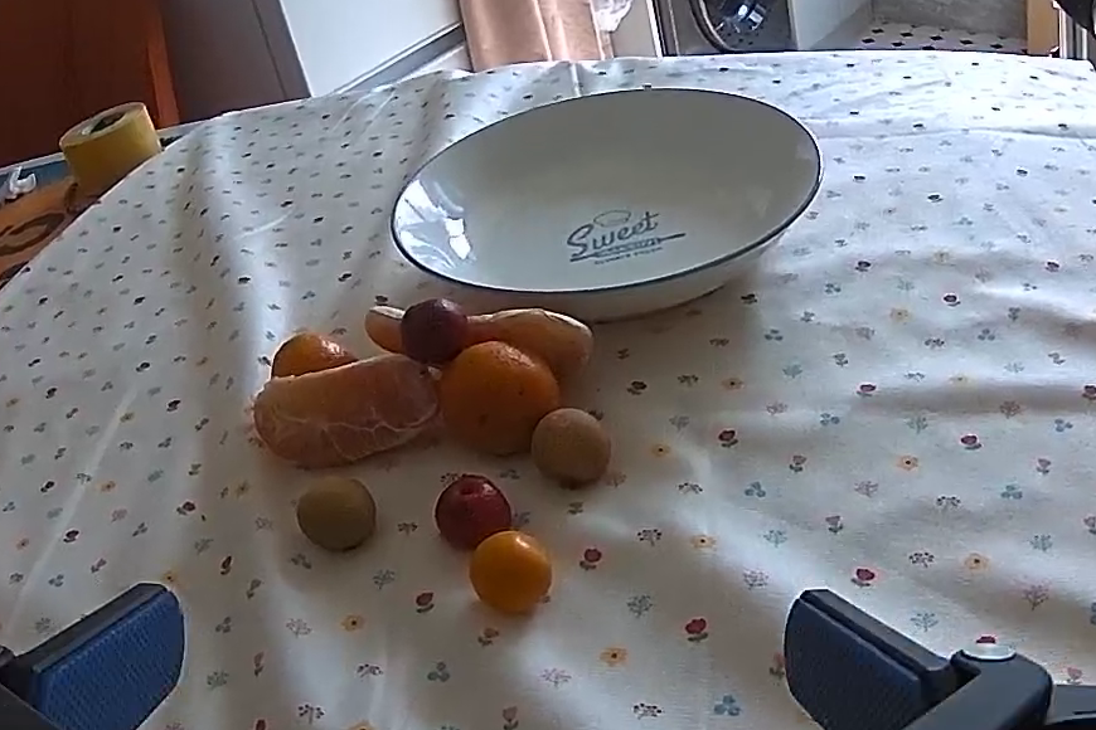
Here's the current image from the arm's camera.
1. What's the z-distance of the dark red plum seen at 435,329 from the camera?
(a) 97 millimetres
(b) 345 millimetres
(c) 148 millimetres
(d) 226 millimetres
(b)
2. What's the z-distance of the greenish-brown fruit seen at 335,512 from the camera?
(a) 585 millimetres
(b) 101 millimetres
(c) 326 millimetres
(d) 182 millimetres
(c)
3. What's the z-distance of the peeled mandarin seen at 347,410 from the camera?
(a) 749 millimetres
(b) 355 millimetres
(b)
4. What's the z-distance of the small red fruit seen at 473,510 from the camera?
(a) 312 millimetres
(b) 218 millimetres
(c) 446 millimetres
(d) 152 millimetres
(a)
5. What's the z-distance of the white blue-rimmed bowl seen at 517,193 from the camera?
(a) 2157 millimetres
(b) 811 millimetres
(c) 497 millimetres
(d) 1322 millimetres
(c)
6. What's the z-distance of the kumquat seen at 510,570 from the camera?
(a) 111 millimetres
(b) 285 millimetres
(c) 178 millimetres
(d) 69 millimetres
(b)
